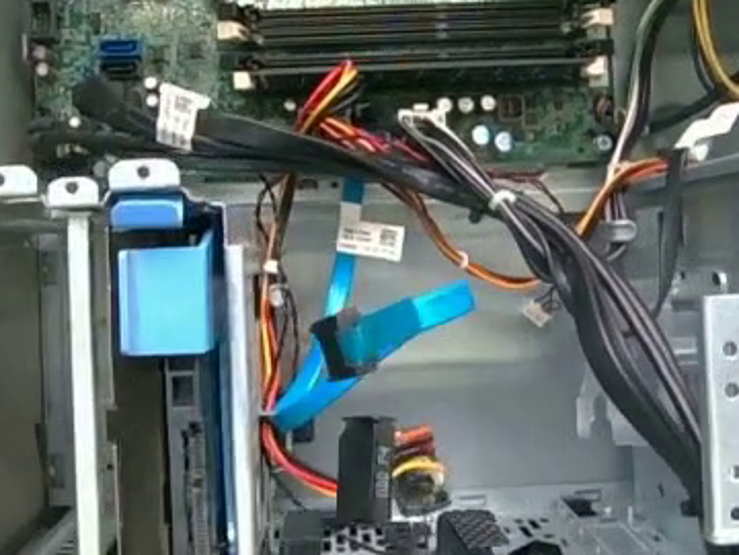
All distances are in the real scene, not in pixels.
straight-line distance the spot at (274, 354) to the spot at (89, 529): 95 mm.
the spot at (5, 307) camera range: 307 mm.
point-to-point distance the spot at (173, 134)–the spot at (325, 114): 52 mm.
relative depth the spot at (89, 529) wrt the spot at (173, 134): -64 mm.
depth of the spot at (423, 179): 285 mm.
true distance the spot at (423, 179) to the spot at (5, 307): 167 mm.
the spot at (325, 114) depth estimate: 277 mm.
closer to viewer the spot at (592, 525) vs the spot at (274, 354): The spot at (274, 354).
